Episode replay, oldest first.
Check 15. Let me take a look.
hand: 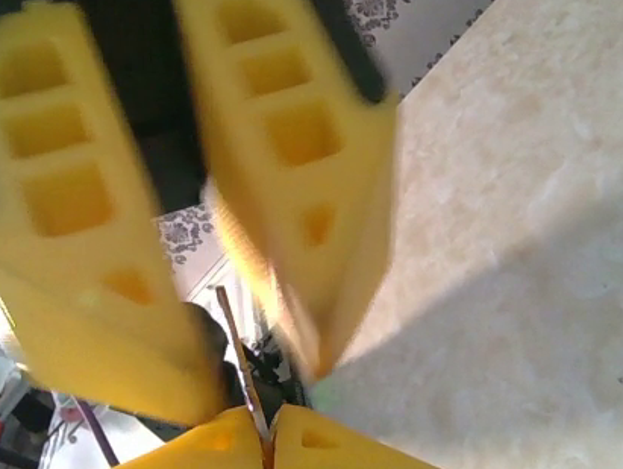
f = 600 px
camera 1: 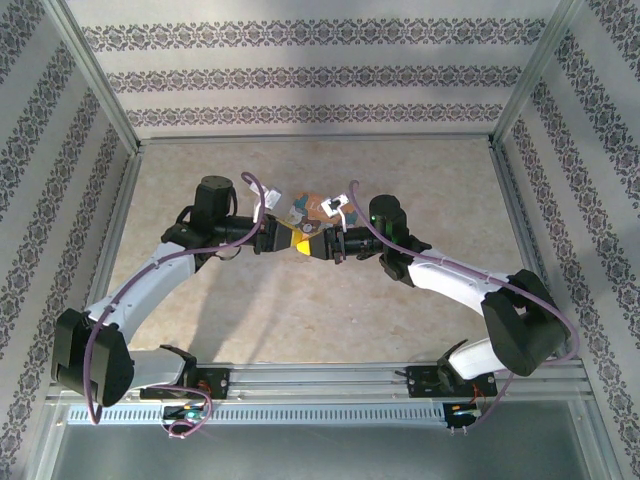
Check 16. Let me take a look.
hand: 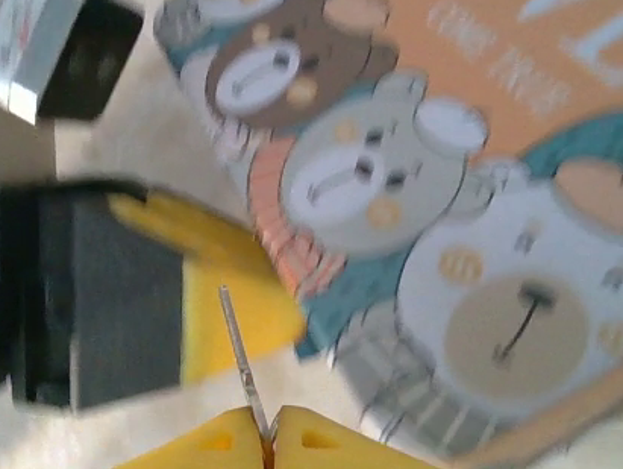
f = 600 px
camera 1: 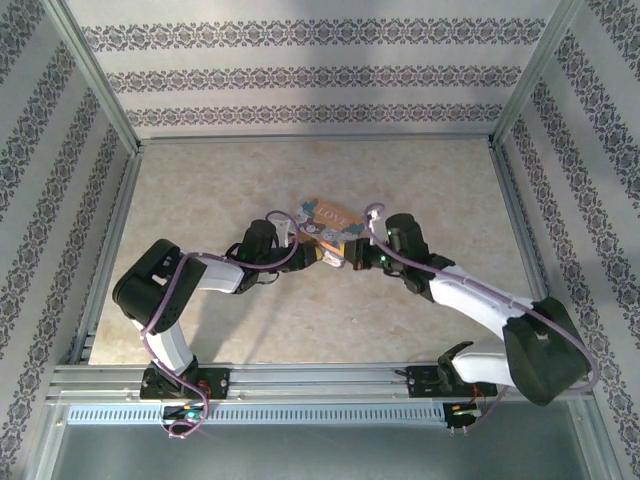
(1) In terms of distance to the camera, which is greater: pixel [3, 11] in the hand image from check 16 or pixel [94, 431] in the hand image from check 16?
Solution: pixel [94, 431] in the hand image from check 16
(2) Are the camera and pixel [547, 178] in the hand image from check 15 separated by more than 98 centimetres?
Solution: no
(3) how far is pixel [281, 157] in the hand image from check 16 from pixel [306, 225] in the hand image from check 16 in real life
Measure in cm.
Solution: 2.2
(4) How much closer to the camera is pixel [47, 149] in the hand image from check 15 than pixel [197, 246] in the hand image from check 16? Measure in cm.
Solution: 7.8
